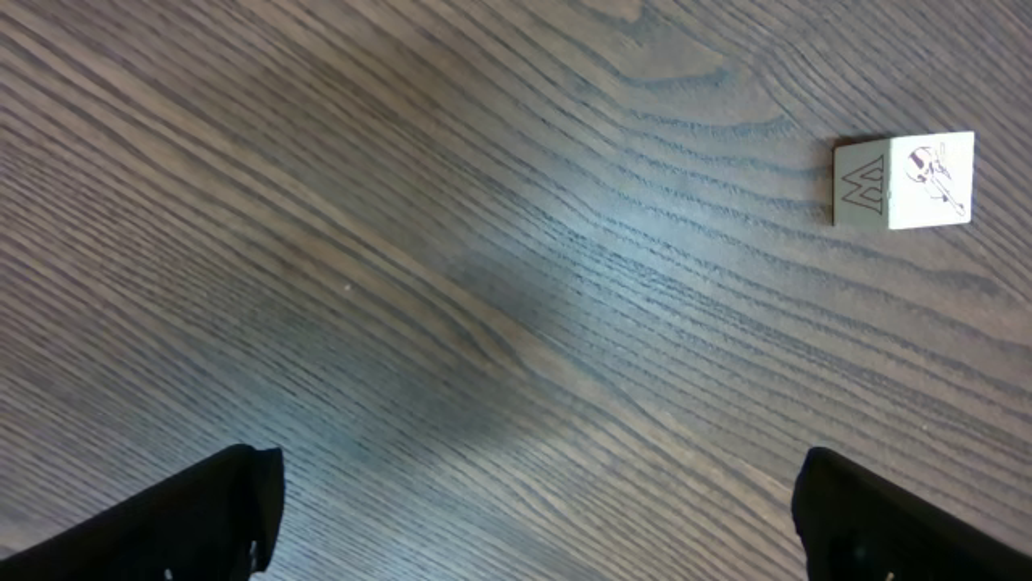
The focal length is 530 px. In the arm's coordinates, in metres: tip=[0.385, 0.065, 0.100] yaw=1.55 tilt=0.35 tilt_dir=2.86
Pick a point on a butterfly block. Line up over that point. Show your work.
Butterfly block: at (905, 176)
Spot straight below the gripper: (489, 345)
Error right in the image ≈ 0.139 m
Error up in the image ≈ 0.064 m
Image right, in the arm's axes = (cos(yaw), sin(yaw)) = (cos(1.55), sin(1.55)) = (0.021, 1.000)
Image up, in the arm's axes = (-sin(yaw), cos(yaw)) = (-1.000, 0.021)
Move = error right × image right + error up × image up = 0.139 × (0.021, 1.000) + 0.064 × (-1.000, 0.021) = (-0.061, 0.140) m
Target = tip + move = (0.385, 0.065) + (-0.061, 0.140) = (0.324, 0.205) m
Length of the move = √((-0.061)² + 0.140²) = 0.153 m
Lined up before the move (within 0.02 m)? 0.153 ≥ 0.02, so no
